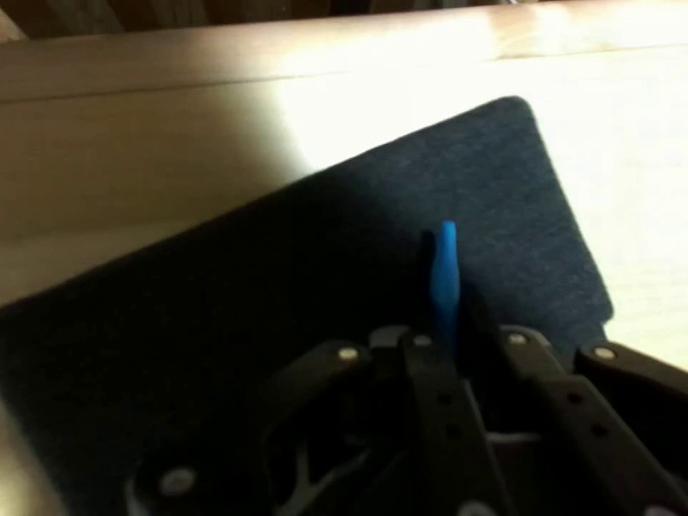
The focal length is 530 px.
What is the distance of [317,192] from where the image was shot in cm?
17.8

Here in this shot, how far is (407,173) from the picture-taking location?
7.13 inches

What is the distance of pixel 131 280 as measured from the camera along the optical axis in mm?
168

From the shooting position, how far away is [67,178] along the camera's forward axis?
184 mm

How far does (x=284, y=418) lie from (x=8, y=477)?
146mm

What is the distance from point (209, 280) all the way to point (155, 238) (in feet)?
0.11

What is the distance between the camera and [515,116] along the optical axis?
7.41 inches

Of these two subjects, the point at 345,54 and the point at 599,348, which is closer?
the point at 599,348

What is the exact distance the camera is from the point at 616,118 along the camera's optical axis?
8.13 inches

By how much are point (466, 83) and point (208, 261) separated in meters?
0.12

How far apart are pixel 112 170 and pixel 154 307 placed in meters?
0.06

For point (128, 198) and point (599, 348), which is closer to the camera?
point (599, 348)

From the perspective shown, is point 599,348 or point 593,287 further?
point 593,287

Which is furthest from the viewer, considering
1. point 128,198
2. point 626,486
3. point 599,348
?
point 128,198

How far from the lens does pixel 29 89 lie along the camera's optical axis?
0.599ft

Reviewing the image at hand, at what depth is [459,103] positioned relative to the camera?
199 mm

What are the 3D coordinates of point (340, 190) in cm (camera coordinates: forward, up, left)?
(17.8, 2.3, 0.1)

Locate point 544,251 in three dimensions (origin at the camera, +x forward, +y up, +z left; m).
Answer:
(0.186, 0.002, -0.071)

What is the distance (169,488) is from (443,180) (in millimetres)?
133

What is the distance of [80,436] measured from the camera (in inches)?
6.57

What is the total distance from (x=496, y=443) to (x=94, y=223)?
6.07 inches

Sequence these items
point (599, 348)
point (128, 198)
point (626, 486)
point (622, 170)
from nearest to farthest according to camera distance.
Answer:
1. point (626, 486)
2. point (599, 348)
3. point (128, 198)
4. point (622, 170)

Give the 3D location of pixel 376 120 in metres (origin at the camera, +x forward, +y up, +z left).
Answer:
(0.196, 0.051, -0.012)
